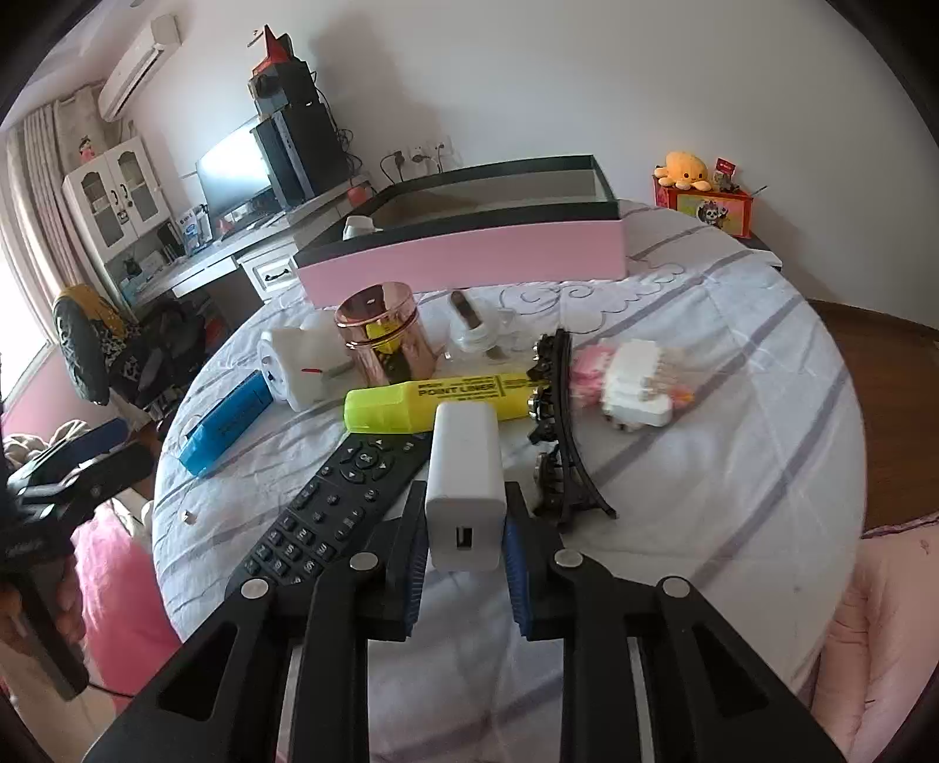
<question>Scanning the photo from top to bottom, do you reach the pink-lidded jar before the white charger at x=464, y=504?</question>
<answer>Yes</answer>
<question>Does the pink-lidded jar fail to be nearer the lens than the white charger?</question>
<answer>Yes</answer>
